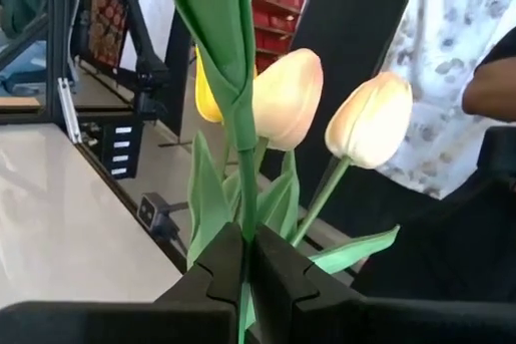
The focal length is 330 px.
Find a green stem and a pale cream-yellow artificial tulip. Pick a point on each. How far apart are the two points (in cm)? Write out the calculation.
Green stem: at (345, 161), depth ≈ 16.0 cm
Pale cream-yellow artificial tulip: at (367, 128), depth ≈ 14.8 cm
Offset in the image plane ≈ 1.5 cm
Depth offset = 16.0 - 14.8 = 1.2 cm
Distance = √(offset in the image plane² + depth offset²) = √(1.5² + 1.2²) = 1.9 cm
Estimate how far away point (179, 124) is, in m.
2.87
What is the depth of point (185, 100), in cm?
275.8
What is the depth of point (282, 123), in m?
0.13
